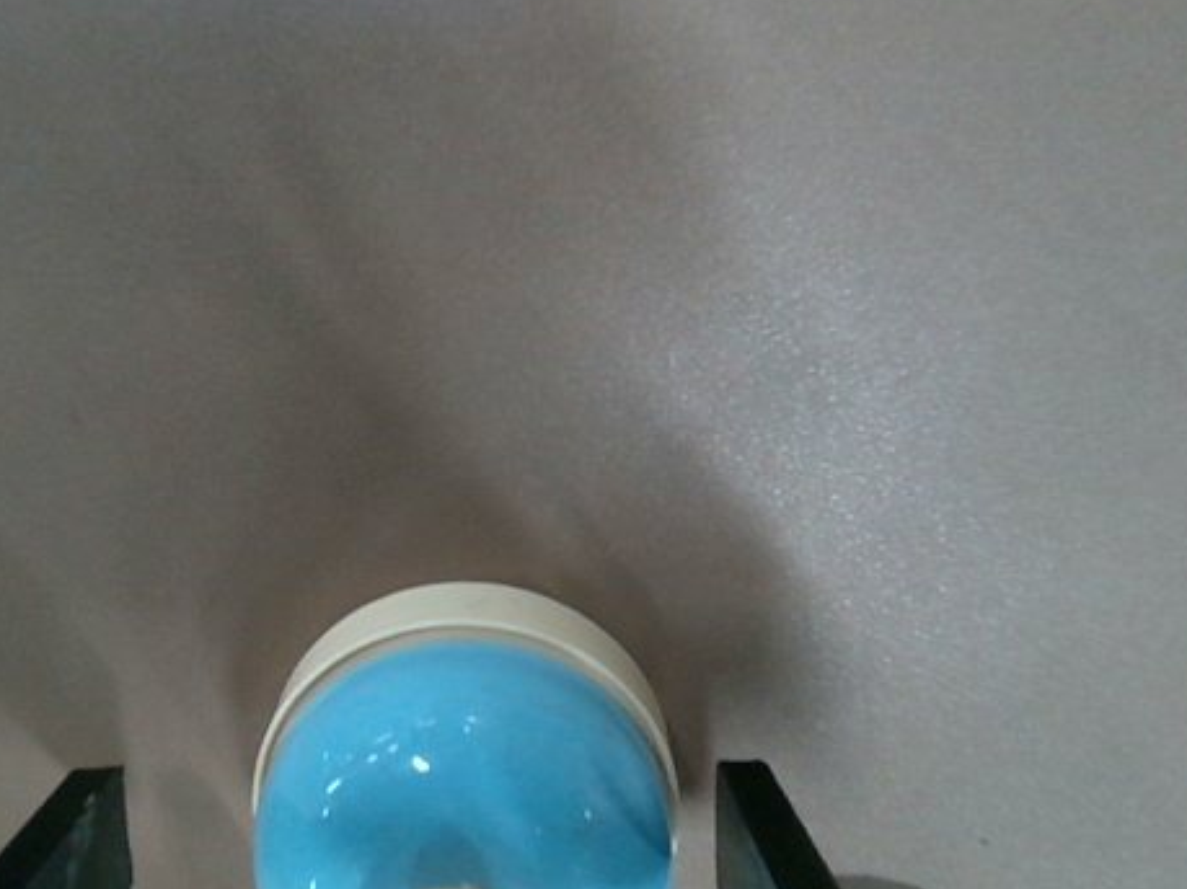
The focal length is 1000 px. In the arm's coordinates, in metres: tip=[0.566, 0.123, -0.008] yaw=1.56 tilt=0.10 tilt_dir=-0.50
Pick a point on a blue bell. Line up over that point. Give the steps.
Blue bell: at (469, 838)
Spot straight below the gripper: (420, 781)
Offset right in the image ~ 0.011 m
Offset up in the image ~ 0.016 m (as if seen from straight overhead; perspective puts the point's pixel below the landing spot)
Image right, in the arm's axes = (cos(yaw), sin(yaw)) = (cos(1.56), sin(1.56)) = (0.011, 1.000)
Image up, in the arm's axes = (-sin(yaw), cos(yaw)) = (-1.000, 0.011)
Move = offset right * image right + offset up * image up = 0.011 * (0.011, 1.000) + 0.016 * (-1.000, 0.011) = (-0.016, 0.011) m
Target = tip + move = (0.566, 0.123) + (-0.016, 0.011) = (0.550, 0.134) m
Distance to move = sqrt((-0.016)**2 + 0.011**2) = 0.019 m
Lined up before the move (within 0.02 m)? 0.019 < 0.02, so yes
